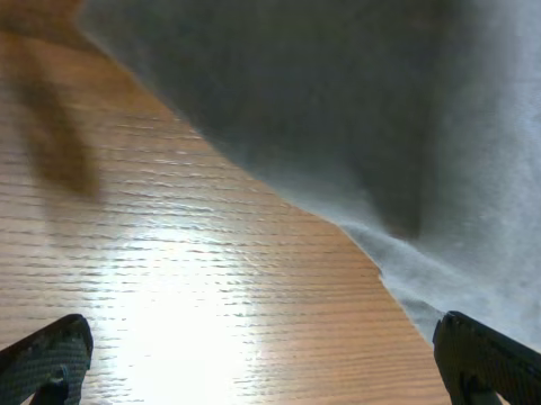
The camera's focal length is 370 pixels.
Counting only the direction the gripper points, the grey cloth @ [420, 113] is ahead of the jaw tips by 7.8 centimeters.
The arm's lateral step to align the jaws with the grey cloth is 6.4 centimeters to the right.
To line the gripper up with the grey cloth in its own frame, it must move 4.0 centimeters up.
